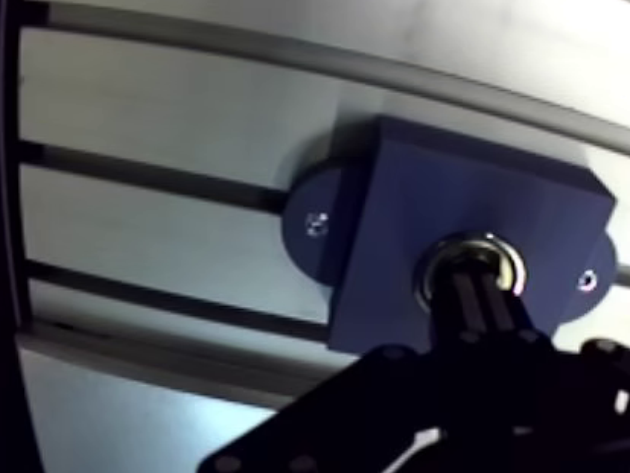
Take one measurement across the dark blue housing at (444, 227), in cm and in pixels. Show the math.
Real span ~ 10.5 cm
Endpoints: (283, 243), (612, 211)
Span in the image = sqrt((612 - 283)**2 + (243 - 211)**2) = 331 px
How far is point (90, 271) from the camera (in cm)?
20.4
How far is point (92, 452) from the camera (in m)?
0.237
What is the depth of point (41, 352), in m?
0.209
